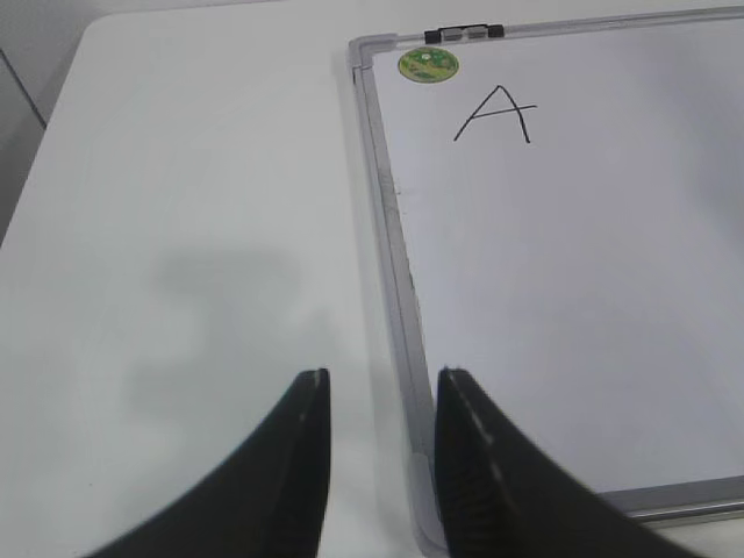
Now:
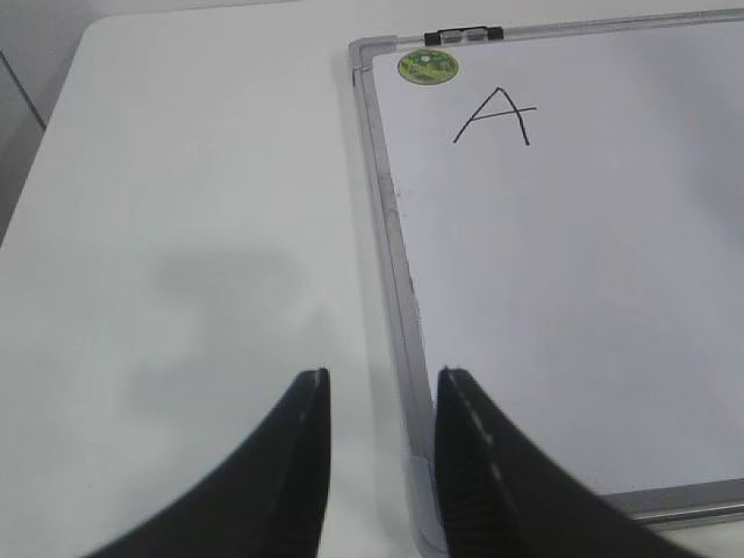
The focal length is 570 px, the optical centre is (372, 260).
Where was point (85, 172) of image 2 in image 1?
[86, 171]
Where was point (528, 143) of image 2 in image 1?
[528, 141]
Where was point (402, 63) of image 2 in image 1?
[403, 61]
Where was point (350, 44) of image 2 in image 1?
[350, 42]
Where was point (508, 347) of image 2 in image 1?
[508, 345]
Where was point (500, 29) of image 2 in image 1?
[501, 27]
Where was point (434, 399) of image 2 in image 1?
[434, 398]
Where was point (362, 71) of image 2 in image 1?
[362, 69]
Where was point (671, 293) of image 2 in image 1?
[671, 291]
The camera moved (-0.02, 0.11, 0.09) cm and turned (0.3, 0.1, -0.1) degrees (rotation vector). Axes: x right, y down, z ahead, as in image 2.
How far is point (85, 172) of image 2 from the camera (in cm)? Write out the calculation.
Match in image 1: (86, 171)
Lens distortion: small
Corrected for the turn = (86, 171) rotated by (-0.3, -0.1, 0.1) degrees = (85, 173)
Disparity in y = 173 - 172 = 1 px, too small to triangulate
Depth ≈ 46.0 cm
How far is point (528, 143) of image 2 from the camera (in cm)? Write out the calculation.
Match in image 1: (528, 141)
Lens distortion: small
Corrected for the turn = (528, 141) rotated by (-0.3, -0.1, 0.1) degrees = (527, 144)
Disparity in x = 527 - 528 = -1 px, too small to triangulate
Depth ≈ 46.4 cm
